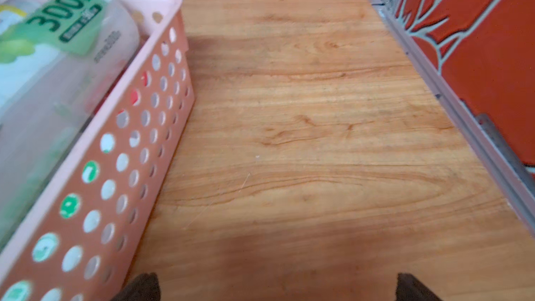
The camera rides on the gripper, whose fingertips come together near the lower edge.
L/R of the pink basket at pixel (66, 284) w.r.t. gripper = Left
